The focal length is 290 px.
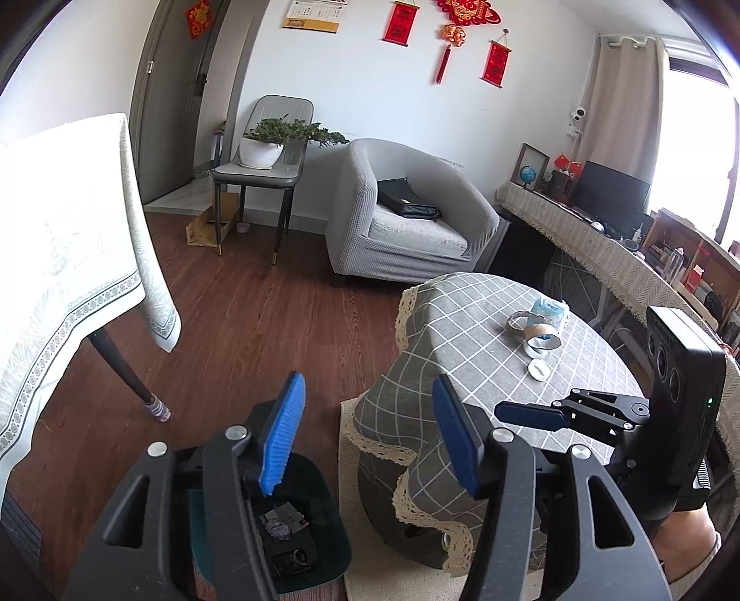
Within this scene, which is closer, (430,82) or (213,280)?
(213,280)

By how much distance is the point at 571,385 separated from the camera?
315mm

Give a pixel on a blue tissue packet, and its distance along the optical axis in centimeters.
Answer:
[547, 309], 37.7 centimeters

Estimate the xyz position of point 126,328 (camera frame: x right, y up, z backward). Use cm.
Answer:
(-88.8, -8.0, -76.8)

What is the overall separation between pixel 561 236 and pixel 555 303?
106.9 centimetres

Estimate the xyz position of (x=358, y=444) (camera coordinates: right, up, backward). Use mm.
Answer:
(-15, -219, -414)

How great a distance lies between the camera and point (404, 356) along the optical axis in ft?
1.137

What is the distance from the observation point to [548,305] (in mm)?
379

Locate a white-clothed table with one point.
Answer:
(69, 241)

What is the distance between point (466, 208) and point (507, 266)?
625mm

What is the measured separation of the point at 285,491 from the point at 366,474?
17.9cm

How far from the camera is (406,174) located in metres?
1.483

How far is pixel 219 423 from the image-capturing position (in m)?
0.651

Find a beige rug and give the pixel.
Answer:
(361,582)

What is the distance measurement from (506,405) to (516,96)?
6.416 ft

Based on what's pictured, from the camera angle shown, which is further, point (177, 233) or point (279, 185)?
point (177, 233)

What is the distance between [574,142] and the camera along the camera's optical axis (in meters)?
1.365

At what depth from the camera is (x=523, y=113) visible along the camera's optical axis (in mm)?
1319

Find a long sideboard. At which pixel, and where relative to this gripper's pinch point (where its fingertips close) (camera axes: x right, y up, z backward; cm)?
(601, 241), offset (100.5, 31.5, -75.9)

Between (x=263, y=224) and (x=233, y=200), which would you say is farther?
(x=263, y=224)

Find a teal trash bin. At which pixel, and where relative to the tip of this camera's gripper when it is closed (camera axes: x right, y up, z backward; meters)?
(323, 531), offset (-0.086, -0.409, -0.295)

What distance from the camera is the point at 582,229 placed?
1004 mm

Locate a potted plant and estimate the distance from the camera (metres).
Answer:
[263,153], 1.121 metres
